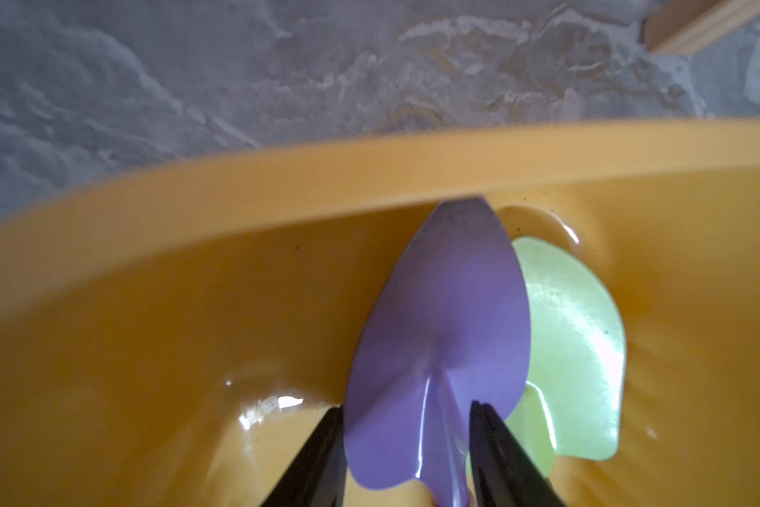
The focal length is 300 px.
Distance from the end of the fingers to the purple shovel at pixel (441, 353), please. In centimetres, please. Reply in plain English.
The Euclidean distance from the gripper fingertips to the purple shovel at pixel (441, 353) is 2.4 centimeters.
